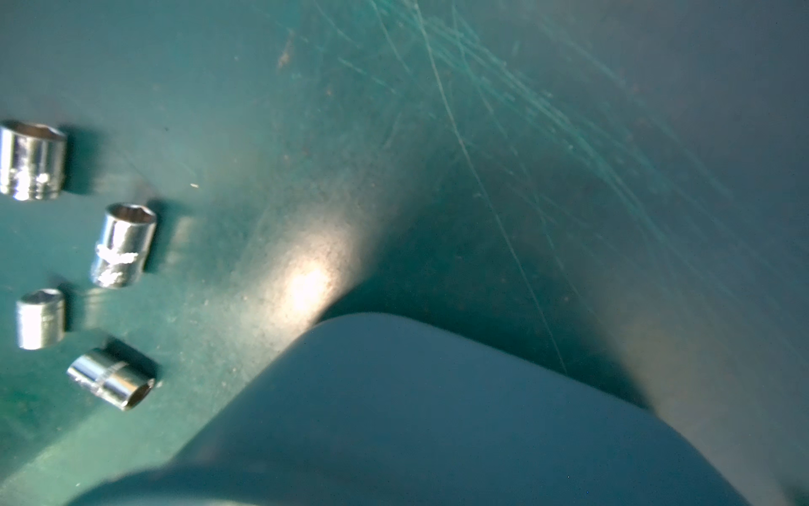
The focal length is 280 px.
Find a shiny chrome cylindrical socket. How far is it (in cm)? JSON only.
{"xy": [130, 222], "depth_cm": 8.8}
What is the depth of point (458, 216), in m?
0.084
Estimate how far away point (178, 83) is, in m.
0.086
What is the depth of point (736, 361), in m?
0.083
